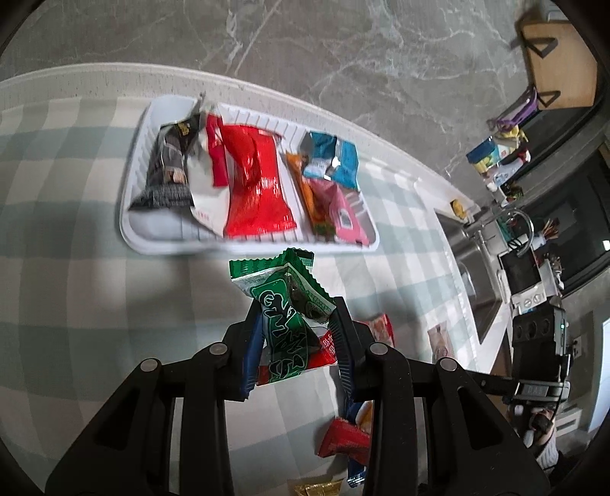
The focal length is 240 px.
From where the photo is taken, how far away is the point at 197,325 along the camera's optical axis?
162 mm

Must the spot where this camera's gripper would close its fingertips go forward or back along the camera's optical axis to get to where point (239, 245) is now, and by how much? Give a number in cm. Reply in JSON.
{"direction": "forward", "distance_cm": 5.0}

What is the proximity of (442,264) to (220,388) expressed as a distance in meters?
0.523

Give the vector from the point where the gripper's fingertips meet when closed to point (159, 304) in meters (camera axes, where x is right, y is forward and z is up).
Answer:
(-0.103, 0.022, -0.010)

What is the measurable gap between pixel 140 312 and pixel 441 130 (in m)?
0.588

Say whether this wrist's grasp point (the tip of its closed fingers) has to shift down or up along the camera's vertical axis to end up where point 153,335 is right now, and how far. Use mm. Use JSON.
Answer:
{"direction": "down", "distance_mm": 31}

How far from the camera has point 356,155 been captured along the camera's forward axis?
303mm

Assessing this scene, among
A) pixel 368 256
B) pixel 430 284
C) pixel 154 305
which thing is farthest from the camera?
pixel 430 284

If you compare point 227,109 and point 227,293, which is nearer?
point 227,293

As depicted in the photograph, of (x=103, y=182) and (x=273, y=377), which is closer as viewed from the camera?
(x=273, y=377)

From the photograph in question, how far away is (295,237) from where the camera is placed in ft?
0.825

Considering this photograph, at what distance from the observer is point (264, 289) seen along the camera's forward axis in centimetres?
10.6

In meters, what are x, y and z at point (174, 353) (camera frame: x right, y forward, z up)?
(-0.090, 0.142, -0.079)

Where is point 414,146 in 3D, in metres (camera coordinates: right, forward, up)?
(0.262, 0.449, 0.219)

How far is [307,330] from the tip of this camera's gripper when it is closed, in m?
0.022

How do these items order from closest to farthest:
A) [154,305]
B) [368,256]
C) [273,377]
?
[273,377]
[154,305]
[368,256]

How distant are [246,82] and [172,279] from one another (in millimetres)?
251

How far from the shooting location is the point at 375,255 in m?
0.320

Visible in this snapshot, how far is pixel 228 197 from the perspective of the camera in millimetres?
199

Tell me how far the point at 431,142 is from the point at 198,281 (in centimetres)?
53.4

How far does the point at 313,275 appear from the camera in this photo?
0.244 m

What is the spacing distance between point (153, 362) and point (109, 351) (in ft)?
0.332

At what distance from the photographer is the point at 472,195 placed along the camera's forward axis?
79.5cm

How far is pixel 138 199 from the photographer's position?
140 millimetres

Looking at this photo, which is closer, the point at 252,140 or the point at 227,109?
the point at 252,140

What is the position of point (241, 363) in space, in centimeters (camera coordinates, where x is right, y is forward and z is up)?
(-1.9, 7.1, -4.0)

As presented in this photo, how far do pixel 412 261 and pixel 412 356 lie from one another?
6.48 inches
